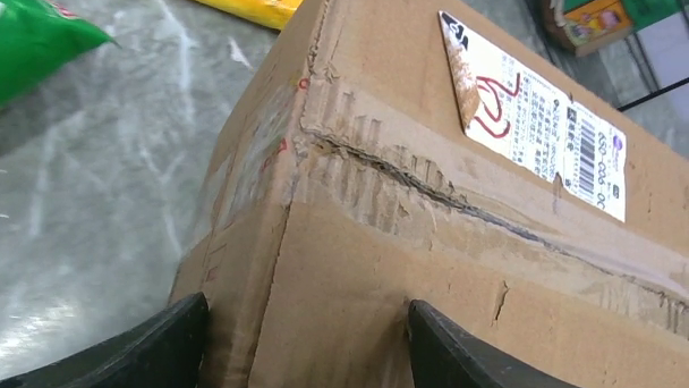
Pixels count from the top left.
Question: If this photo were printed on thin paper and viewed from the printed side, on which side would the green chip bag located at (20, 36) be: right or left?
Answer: left

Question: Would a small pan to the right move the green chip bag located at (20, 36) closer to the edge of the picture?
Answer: yes

